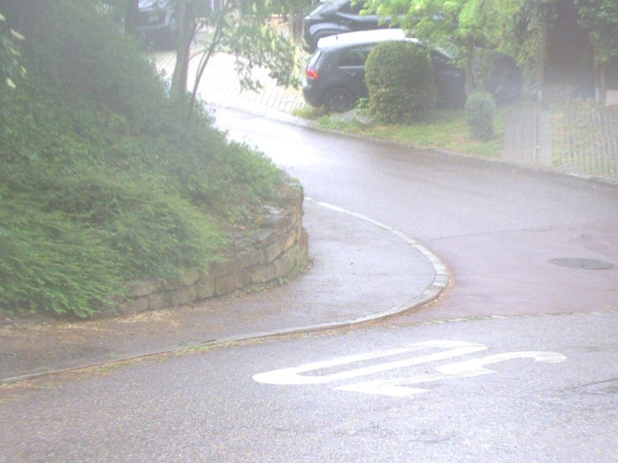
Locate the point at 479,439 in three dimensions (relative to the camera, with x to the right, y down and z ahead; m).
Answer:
(1.03, 1.25, 12.40)

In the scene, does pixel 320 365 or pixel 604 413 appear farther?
pixel 320 365

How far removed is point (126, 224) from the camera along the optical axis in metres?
19.7

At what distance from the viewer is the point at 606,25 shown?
3882cm

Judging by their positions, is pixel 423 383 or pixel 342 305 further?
pixel 342 305

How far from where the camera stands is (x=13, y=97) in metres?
21.3

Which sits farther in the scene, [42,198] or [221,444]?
[42,198]

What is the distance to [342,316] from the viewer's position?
65.0 feet

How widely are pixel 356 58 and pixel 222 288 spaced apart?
64.2 feet

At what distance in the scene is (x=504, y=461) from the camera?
37.4 ft

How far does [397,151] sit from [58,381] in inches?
839

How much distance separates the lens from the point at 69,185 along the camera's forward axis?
2053 centimetres

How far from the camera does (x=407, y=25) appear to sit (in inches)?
1489

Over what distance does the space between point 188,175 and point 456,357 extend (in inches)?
250

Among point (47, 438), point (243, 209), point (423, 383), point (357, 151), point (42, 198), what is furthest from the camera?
point (357, 151)

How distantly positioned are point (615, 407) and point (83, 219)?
6670 mm

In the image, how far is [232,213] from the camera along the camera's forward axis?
2250 centimetres

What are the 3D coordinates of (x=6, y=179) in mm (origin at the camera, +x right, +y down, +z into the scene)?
(-2997, -516, 20341)

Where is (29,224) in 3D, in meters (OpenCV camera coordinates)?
(-2.45, -0.06, 18.00)

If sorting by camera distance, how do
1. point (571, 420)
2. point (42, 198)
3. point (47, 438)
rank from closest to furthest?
1. point (47, 438)
2. point (571, 420)
3. point (42, 198)

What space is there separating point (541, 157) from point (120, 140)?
46.4 feet

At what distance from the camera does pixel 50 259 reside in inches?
703

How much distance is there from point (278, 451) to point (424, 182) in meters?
20.5
